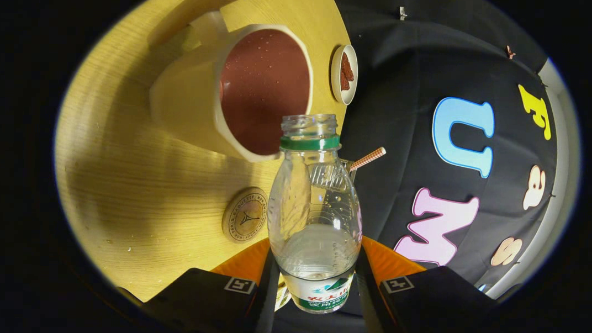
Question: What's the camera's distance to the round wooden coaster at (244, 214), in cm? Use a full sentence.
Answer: Measured from the camera, the round wooden coaster at (244, 214) is 25.2 cm away.

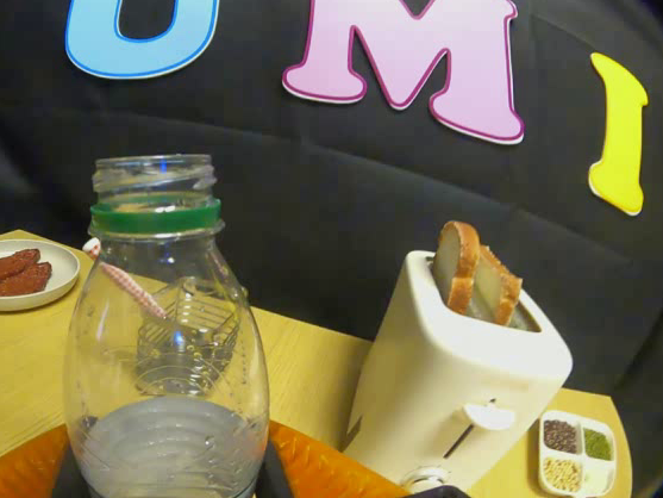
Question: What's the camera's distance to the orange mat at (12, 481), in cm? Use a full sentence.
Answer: Measured from the camera, the orange mat at (12, 481) is 6.2 cm away.

